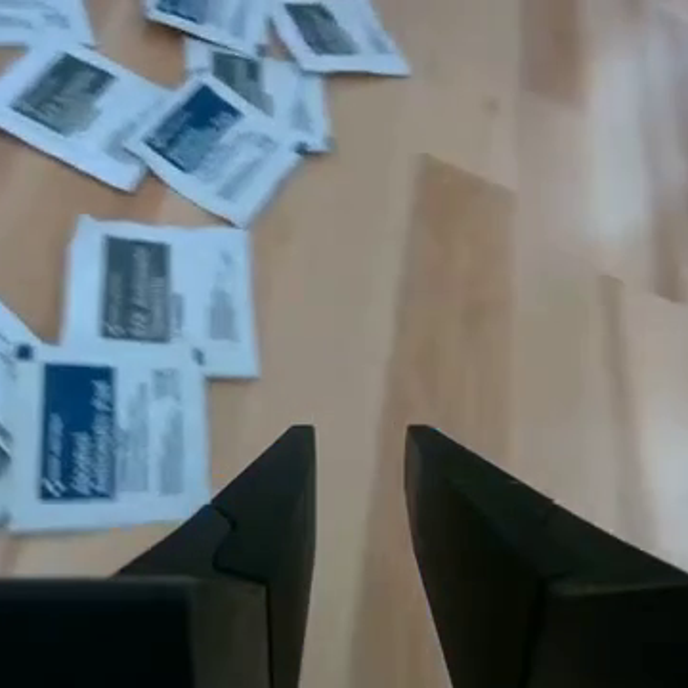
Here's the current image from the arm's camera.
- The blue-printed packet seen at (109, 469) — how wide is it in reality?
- 0.049 metres or so.
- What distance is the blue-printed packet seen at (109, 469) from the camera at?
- Estimated at 0.160 metres.
